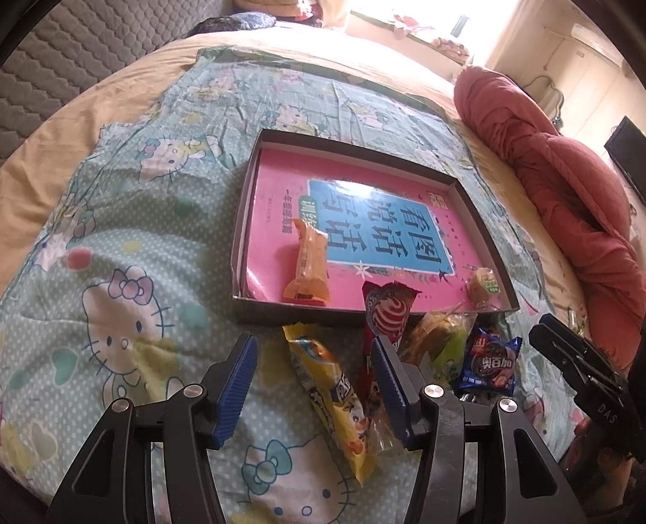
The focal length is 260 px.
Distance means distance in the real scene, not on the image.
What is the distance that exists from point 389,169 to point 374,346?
0.964 ft

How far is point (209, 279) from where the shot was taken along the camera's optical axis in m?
0.190

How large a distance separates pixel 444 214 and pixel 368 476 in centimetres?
32.5

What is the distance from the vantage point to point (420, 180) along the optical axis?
14.04 inches

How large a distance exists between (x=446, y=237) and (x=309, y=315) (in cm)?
22.3

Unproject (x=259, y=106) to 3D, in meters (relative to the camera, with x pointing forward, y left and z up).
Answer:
(0.359, 0.101, 0.253)

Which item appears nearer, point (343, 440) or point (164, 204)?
point (343, 440)

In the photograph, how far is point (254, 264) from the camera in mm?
202

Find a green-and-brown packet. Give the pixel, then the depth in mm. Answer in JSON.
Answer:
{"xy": [442, 339], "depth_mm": 161}

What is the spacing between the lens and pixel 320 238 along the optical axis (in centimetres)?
21.1

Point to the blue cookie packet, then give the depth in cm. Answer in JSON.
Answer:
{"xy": [489, 362], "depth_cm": 18.8}

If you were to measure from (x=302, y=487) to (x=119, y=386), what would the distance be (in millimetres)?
135

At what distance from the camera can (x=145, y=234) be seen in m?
0.193

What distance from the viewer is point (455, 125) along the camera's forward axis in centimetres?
65.4

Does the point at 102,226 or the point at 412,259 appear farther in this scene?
the point at 412,259

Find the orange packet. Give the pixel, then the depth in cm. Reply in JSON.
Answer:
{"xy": [307, 263], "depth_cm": 19.2}

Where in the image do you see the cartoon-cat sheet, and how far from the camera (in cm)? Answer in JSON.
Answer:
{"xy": [110, 246], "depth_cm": 17.0}

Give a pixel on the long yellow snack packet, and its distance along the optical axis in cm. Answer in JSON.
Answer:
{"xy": [332, 400], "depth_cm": 14.5}

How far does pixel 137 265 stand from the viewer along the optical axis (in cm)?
16.2

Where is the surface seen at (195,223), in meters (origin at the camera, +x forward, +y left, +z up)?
(0.213, 0.113, 0.036)

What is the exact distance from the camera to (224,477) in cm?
11.0

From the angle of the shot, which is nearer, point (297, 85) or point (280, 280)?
point (280, 280)

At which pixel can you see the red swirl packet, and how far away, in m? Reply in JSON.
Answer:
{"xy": [385, 318], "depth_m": 0.159}
